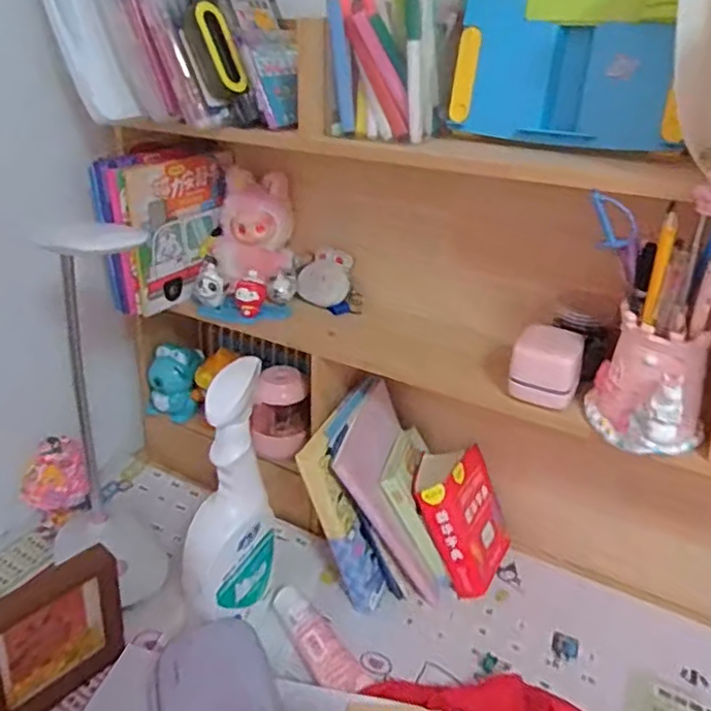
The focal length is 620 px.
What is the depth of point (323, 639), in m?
0.60
